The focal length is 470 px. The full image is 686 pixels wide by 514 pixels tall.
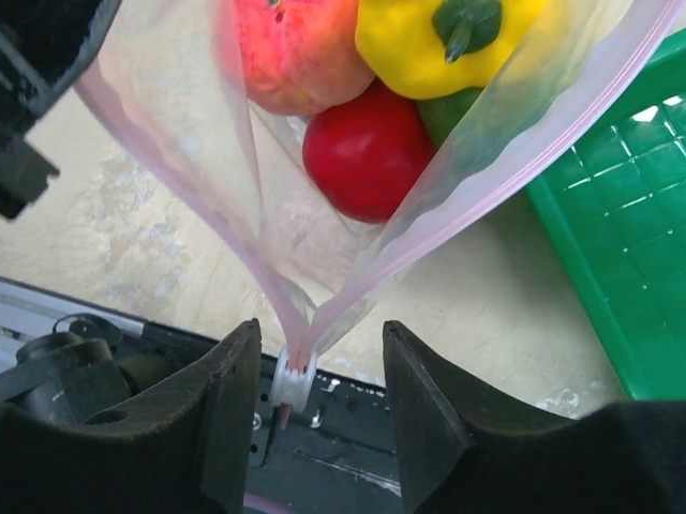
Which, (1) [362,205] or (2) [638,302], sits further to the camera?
(2) [638,302]

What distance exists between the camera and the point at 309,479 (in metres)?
0.343

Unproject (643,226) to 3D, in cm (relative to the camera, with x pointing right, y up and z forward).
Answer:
(19.1, 1.9, 30.0)

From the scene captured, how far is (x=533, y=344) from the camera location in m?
0.317

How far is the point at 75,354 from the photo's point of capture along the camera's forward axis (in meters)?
0.258

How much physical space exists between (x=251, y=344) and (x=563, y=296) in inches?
9.94

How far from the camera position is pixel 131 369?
0.320 m

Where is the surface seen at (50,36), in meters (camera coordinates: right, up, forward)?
(-0.052, 0.039, 0.080)

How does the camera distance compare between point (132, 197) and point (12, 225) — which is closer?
point (132, 197)

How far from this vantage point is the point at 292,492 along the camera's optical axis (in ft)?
1.136

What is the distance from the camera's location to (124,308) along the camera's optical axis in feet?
1.297

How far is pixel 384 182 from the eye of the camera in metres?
0.235

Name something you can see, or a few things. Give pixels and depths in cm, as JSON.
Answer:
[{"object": "red round tomato", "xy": [368, 149], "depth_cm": 23.0}, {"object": "small white slider", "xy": [293, 382], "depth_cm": 11.5}]

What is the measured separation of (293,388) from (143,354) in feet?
0.946

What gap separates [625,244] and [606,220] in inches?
0.77

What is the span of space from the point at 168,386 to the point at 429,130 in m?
0.168

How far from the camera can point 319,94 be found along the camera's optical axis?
0.207 meters
